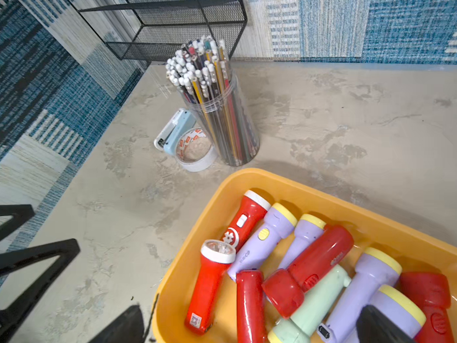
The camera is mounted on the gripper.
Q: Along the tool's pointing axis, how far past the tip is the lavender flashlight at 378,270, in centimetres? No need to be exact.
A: 14 cm
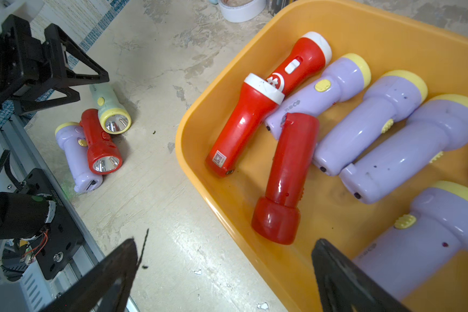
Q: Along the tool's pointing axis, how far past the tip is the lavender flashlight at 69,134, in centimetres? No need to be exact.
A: 23 cm
